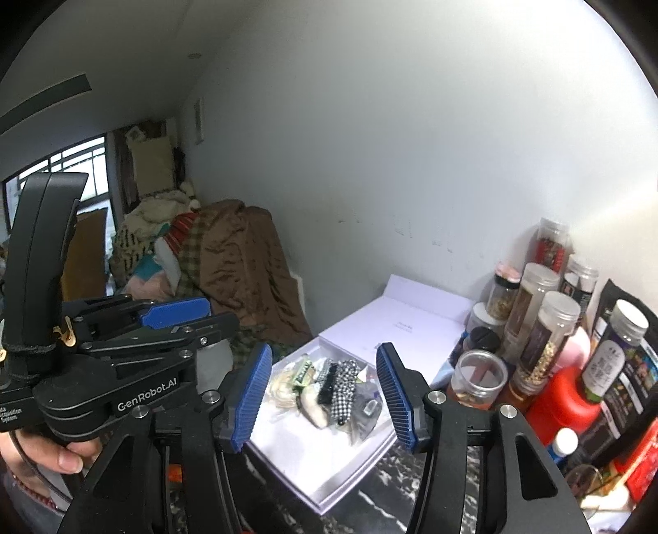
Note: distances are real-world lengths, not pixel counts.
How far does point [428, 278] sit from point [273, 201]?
27.9 inches
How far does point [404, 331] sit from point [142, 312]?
17.3 inches
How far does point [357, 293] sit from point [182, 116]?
106.9 inches
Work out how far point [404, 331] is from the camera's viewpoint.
18.6 inches
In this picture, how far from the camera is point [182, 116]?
78.1 inches
